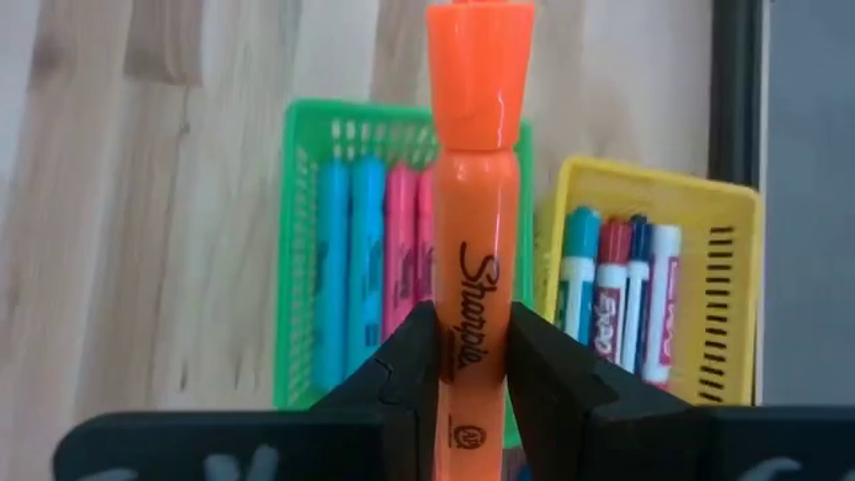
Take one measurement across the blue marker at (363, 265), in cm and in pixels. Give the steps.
Real span ≈ 1.7 cm
Edges: (350, 265), (382, 266)
Span in pixels = √((382 − 350)² + (266 − 265)²) = 32 px
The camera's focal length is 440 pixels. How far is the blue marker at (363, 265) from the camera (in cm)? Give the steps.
Distance from the camera = focal length × real span / span in pixels = 440 × 1.7 / 32 = 23.4 cm
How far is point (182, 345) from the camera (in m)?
0.227
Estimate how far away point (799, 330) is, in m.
0.336
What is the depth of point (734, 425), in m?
0.035
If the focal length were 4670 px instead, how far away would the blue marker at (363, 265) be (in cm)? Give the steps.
Distance from the camera = focal length × real span / span in pixels = 4670 × 1.7 / 32 = 248.1 cm
